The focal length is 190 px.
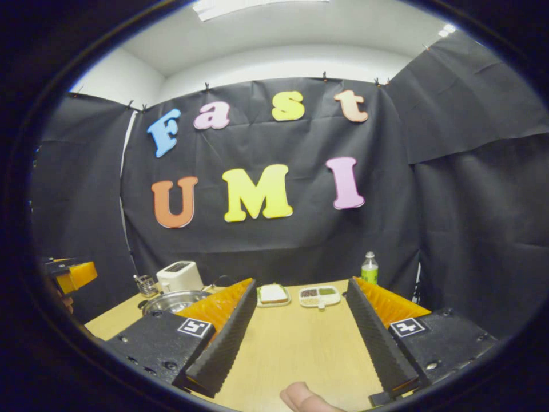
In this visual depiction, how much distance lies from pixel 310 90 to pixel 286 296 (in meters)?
1.402

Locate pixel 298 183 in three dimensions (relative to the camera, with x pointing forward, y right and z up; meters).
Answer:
(0.966, 0.125, 0.137)

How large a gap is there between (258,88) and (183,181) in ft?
2.878

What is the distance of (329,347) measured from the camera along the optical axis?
33.2cm

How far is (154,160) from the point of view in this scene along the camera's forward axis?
37.32 inches

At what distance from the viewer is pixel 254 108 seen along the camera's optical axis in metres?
1.040

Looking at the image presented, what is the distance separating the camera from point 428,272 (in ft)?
2.209

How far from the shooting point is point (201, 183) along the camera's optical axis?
97.6 centimetres

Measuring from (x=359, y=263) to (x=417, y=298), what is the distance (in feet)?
1.732

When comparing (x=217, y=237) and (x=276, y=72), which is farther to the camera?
(x=276, y=72)

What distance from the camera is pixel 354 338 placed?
13.46 inches

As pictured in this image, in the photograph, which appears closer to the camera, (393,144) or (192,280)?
(192,280)

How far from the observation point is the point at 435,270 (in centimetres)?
61.2

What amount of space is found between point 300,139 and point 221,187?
547 millimetres

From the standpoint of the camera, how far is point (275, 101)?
3.473ft

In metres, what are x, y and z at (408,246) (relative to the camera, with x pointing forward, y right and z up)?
(0.806, 0.742, -0.261)
